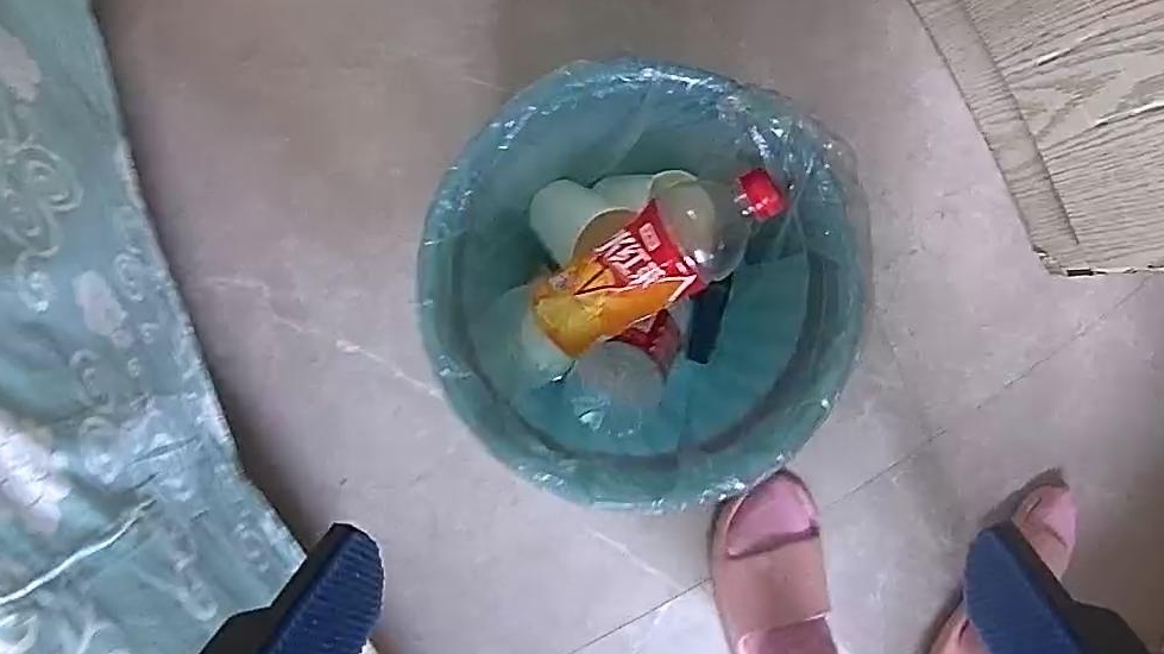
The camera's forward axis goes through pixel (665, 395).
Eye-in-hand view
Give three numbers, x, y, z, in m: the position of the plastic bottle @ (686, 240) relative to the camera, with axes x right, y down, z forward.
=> (0.006, -0.060, 0.419)
